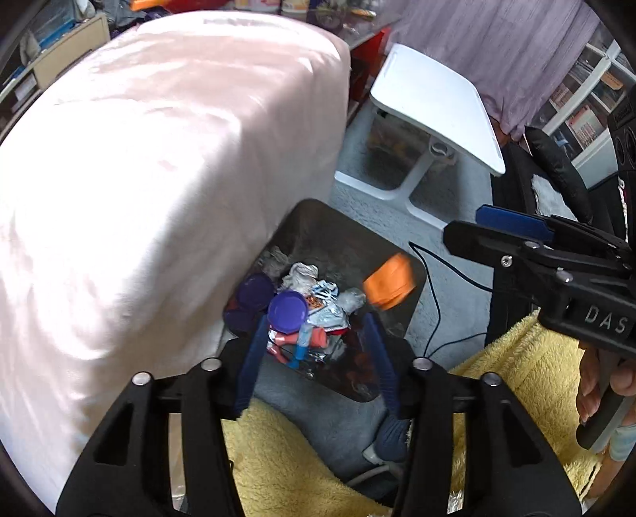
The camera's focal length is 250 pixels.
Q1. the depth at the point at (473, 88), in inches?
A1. 23.8 in

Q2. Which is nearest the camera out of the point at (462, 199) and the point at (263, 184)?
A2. the point at (263, 184)

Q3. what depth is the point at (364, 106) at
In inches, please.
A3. 30.9 in

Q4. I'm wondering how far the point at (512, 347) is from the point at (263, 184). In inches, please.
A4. 12.8 in

